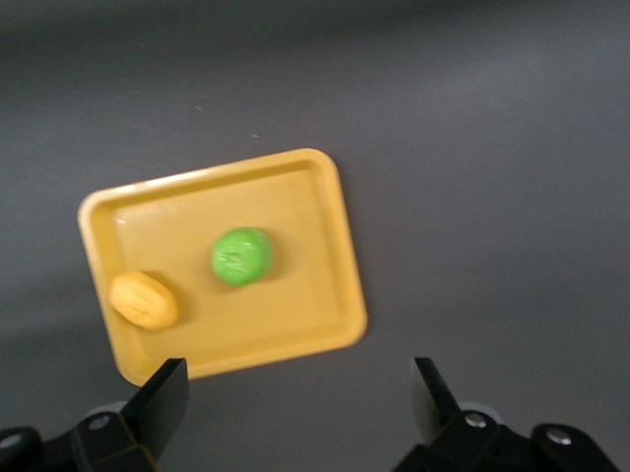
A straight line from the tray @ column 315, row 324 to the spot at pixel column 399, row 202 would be 8.0 inches long.
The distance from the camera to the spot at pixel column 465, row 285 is 21.0 inches.
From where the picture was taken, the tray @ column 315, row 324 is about 20.7 inches away.
